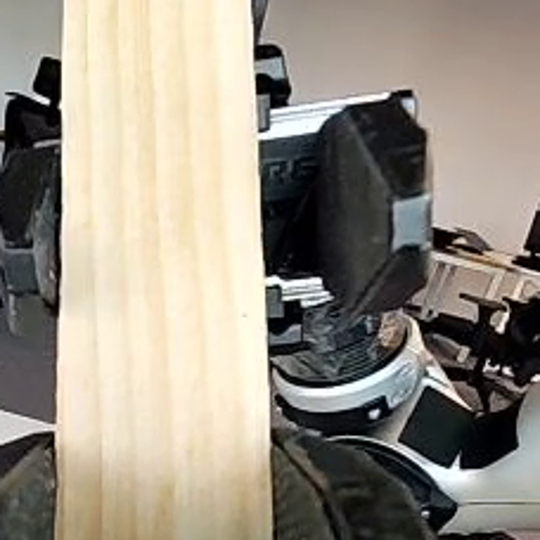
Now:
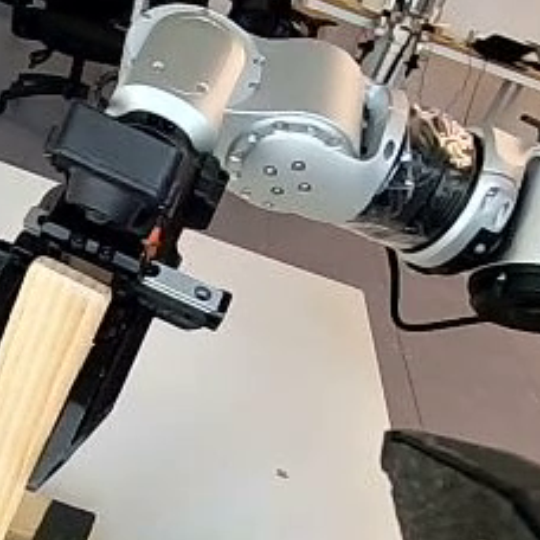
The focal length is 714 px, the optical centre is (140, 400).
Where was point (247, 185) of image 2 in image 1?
moved
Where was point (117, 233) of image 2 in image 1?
hidden
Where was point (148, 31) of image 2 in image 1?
moved
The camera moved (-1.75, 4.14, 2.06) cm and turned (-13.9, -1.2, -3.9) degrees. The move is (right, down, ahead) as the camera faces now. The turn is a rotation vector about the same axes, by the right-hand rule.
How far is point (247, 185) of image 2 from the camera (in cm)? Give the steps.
Match in image 1: it moved, so can't triangulate
Estimated depth ≈ 30.5 cm
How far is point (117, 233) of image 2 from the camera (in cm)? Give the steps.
Match in image 1: hidden, so can't triangulate
Estimated depth ≈ 24.4 cm
